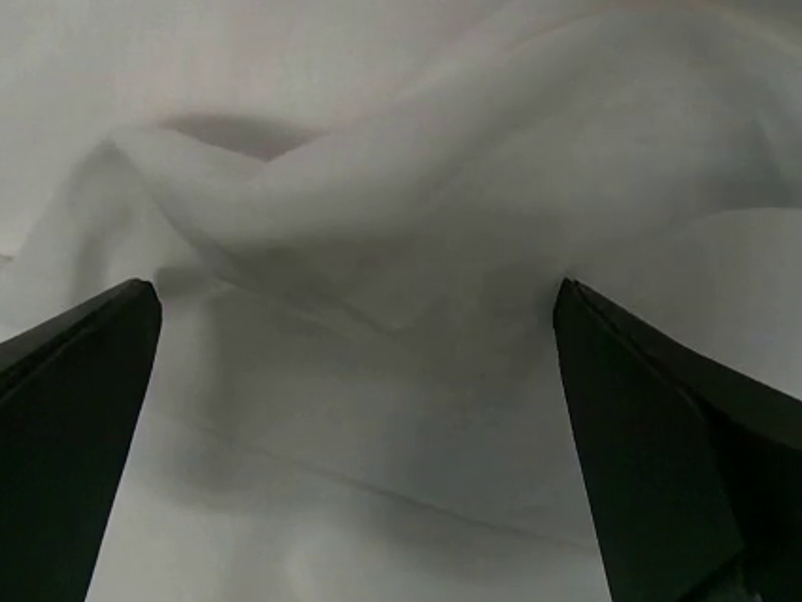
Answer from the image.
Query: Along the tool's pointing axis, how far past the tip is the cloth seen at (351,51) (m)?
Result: approx. 0.037 m
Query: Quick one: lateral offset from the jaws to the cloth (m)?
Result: 0.001 m to the left
